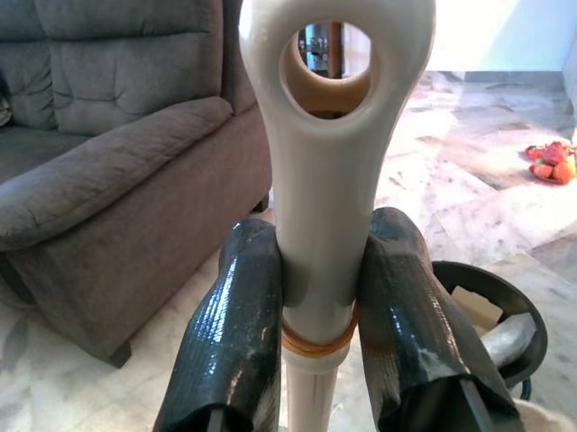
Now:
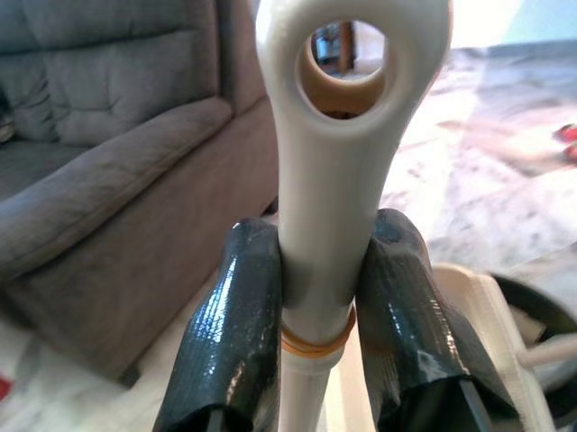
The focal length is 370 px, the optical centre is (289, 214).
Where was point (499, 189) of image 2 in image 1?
[470, 199]
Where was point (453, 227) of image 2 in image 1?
[429, 230]
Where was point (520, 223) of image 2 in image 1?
[488, 230]
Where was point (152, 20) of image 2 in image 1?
[165, 20]
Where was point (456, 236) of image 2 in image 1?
[431, 239]
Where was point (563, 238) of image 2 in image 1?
[524, 244]
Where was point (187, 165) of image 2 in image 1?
[190, 155]
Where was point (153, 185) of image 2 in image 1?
[158, 172]
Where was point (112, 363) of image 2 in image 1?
[108, 338]
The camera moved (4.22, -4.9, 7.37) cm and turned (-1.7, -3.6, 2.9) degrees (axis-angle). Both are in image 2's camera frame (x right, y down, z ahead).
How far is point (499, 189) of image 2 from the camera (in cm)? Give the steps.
Same point in image 1: (470, 199)
Lens distortion: small
With the camera's turn undone = (470, 199) rotated by (1.7, 3.6, -2.9) degrees = (499, 177)
Disparity in y = 177 - 189 = -12 px
Pixels from centre = 177 - 214 = -37 px
Depth = (focal length × move down - pixels from centre × move ahead) / disparity = (370 × (-4.9) - (-37) × 7.37) / (-12) = (-1813 - (-272.69)) / (-12) = -1540.31 / (-12) = 128.4 cm
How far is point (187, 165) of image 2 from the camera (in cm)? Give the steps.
Same point in image 1: (190, 155)
Lens distortion: small
With the camera's turn undone = (190, 155) rotated by (1.7, 3.6, -2.9) degrees = (211, 149)
Disparity in x = 211 - 187 = 24 px
Pixels from centre = 211 - 289 = -78 px
Depth = (focal length × move right - pixels from centre × move ahead) / disparity = (370 × 4.22 - (-78) × 7.37) / 24 = (1561.4 - (-574.86)) / 24 = 2136.26 / 24 = 89.0 cm
